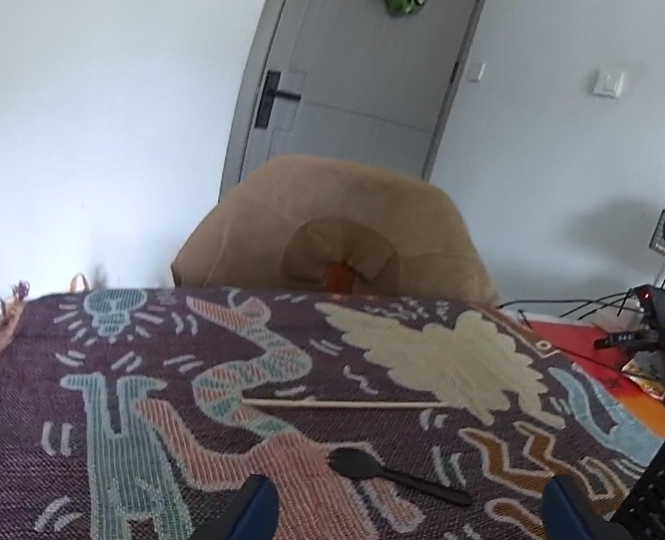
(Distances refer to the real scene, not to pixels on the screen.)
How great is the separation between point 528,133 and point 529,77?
0.23m

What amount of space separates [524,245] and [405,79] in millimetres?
878

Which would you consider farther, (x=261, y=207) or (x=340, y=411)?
(x=261, y=207)

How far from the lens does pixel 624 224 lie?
0.92m

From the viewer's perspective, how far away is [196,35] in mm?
1362

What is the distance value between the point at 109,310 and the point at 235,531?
41.4cm

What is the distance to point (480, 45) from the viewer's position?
5.195 ft

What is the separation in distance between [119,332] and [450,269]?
54.0 cm

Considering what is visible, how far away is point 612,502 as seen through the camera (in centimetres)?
26.8

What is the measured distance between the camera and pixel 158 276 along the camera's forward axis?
167.4cm

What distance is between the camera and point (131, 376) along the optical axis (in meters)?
0.33

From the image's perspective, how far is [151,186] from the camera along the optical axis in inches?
60.31

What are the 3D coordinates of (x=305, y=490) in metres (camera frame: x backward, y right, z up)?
(-0.253, -0.021, -0.140)

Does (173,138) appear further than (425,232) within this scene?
Yes

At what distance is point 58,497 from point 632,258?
3.784 feet

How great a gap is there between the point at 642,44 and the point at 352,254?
3.357 feet

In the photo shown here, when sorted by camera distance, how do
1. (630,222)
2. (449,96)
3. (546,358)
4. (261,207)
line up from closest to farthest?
(546,358) < (261,207) < (630,222) < (449,96)

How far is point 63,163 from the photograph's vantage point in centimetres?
137.0

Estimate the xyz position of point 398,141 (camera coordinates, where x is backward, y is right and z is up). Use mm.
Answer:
(-1773, 259, 556)

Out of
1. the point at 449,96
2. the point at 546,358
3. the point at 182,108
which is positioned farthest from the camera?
the point at 449,96

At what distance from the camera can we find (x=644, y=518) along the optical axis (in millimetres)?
204

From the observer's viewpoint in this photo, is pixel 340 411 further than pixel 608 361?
No

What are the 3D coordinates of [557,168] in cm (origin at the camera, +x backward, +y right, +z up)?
(-116.0, 65.7, 33.8)
